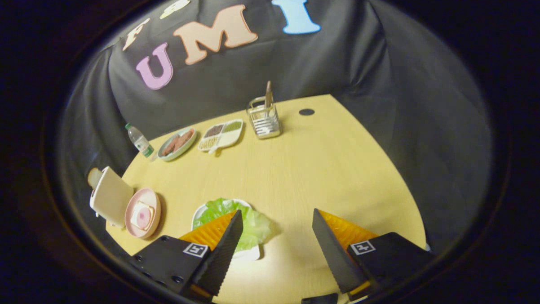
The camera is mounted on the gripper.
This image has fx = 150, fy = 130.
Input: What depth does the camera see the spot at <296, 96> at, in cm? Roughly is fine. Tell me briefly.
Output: The spot at <296, 96> sits 66 cm from the camera.
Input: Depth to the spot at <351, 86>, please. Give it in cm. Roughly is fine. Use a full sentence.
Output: Seen from the camera, the spot at <351, 86> lies at a depth of 58 cm.
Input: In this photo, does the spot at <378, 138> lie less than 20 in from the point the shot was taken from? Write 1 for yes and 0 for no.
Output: 0
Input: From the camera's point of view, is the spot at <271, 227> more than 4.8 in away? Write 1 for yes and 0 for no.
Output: 1
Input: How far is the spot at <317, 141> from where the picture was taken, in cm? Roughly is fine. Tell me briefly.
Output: The spot at <317, 141> sits 39 cm from the camera.
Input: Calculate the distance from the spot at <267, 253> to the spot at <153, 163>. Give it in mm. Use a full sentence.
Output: From the spot at <267, 253> to the spot at <153, 163> it is 642 mm.
